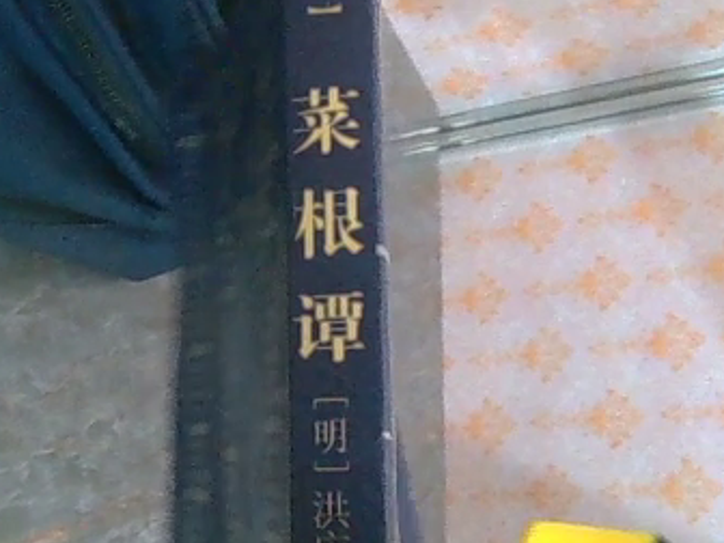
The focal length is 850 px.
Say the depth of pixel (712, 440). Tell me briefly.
77.2 centimeters.

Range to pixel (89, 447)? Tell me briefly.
34.4 centimeters, roughly.

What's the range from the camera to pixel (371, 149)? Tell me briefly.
7.2 centimeters, roughly.

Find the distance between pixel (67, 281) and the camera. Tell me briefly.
Somewhere near 34.7 centimeters.

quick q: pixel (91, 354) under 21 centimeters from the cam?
No

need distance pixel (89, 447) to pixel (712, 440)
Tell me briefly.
Straight line: 61.4 centimeters.

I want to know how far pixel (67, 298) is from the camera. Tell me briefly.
Estimated at 34.5 centimeters.

